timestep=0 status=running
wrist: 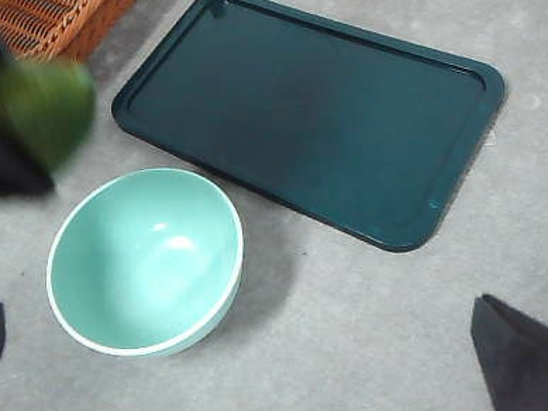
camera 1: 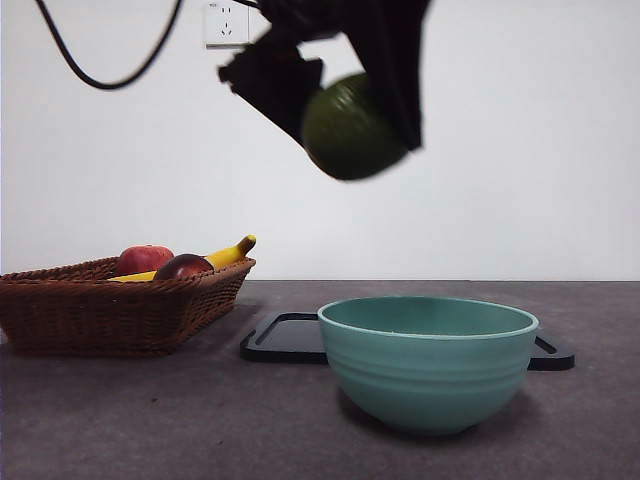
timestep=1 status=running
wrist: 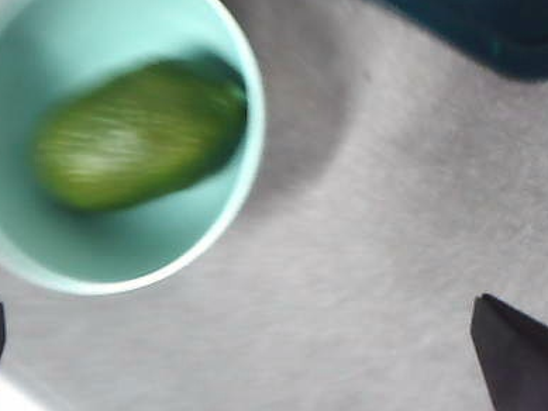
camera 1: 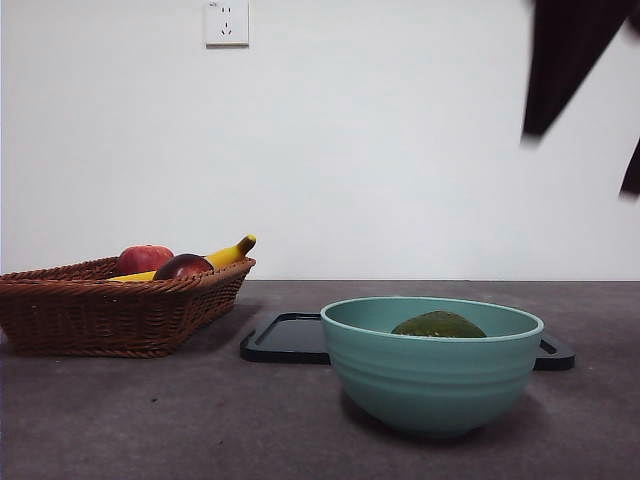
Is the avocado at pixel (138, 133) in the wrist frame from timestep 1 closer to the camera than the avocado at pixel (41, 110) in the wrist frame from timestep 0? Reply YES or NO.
YES
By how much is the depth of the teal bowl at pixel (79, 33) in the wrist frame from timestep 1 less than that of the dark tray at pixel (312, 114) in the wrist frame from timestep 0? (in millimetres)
211 mm
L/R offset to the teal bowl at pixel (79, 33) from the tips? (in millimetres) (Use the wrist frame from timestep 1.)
left: 65 mm
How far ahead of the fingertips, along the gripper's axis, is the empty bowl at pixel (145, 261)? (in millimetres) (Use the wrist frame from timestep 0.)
about 269 mm
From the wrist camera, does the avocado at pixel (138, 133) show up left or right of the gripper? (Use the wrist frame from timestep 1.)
left
